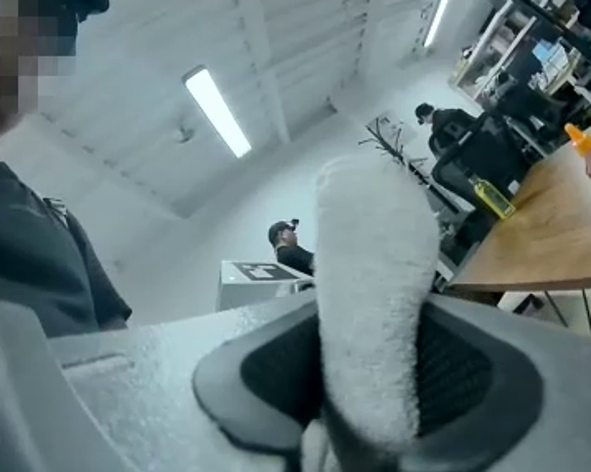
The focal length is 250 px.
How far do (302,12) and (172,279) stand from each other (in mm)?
3383

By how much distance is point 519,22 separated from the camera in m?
1.620

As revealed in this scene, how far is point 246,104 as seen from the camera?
101.32 inches

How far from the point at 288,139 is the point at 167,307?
264.9 centimetres

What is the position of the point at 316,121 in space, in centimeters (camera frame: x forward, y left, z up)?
(341.4, -24.1, 165.5)

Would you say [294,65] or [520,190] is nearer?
[520,190]

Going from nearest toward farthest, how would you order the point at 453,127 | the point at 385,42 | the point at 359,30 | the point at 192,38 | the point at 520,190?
1. the point at 520,190
2. the point at 453,127
3. the point at 192,38
4. the point at 359,30
5. the point at 385,42

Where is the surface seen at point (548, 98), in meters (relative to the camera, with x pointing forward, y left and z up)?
(1.292, -2.324, 1.182)

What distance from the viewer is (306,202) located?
3.204 meters

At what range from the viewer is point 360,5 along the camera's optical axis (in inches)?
78.77

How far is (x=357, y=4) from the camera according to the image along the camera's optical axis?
1.961 meters

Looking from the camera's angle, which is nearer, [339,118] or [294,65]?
[294,65]

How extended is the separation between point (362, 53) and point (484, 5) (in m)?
2.596

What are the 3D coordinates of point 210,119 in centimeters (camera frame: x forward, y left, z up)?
(191.1, 72.5, 88.4)

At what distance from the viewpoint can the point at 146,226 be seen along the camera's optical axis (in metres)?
3.062

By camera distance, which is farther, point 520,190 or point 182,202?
point 182,202

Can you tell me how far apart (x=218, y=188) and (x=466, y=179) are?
304.4 cm

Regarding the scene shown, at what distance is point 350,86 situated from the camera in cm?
329.8

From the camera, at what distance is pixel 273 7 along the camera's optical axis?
1.670 meters

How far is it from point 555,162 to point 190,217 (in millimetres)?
3646

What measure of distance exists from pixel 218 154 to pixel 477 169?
2.801 metres

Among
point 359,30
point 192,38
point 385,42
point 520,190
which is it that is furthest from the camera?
point 385,42

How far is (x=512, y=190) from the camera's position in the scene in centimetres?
96.7
